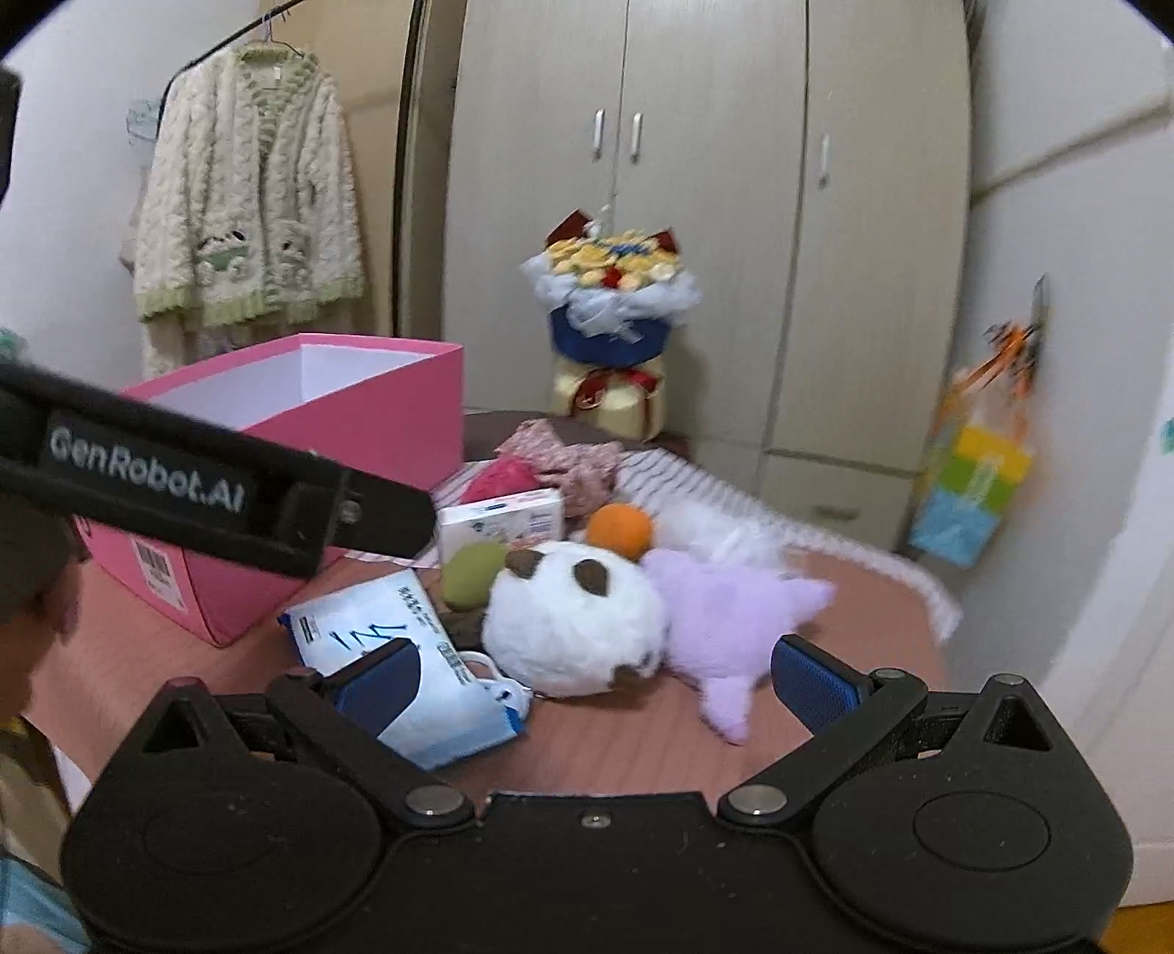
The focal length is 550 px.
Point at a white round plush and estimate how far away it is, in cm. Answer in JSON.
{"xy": [577, 621], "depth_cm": 22.2}
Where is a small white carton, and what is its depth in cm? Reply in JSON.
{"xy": [503, 518], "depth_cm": 32.7}
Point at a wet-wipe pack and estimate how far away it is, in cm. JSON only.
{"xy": [455, 706], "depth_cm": 21.1}
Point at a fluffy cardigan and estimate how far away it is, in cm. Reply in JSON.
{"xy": [250, 213], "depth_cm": 82.2}
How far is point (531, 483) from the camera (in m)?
0.363
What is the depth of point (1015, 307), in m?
0.633
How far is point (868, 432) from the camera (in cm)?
99.9
